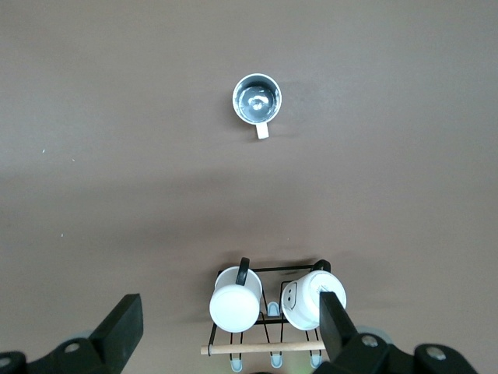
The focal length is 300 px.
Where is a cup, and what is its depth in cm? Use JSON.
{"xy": [234, 305], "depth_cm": 54.2}
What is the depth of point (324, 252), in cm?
65.4
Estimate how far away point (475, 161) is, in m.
0.607
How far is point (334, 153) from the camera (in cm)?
61.2
